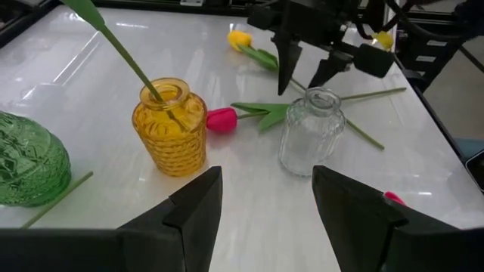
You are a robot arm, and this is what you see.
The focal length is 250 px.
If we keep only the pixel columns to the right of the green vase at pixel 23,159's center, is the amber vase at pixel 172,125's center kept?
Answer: Yes.
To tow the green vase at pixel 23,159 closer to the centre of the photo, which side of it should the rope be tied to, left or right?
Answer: Right.
